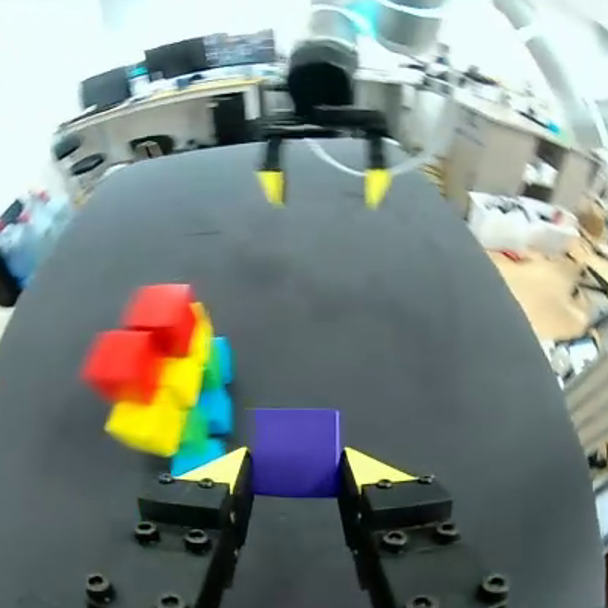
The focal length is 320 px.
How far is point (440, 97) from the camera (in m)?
1.58
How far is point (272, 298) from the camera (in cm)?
32.6
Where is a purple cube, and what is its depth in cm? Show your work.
Position in the image: (295, 449)
Edge pixels: (253, 452), (341, 452)
Apparent span = 341 − 253 = 88 px
Physical span ≈ 3.0 cm
Distance from the camera = focal length × physical span / apparent span = 320 × 3.0 / 88 = 10.9 cm
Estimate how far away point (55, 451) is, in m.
0.22
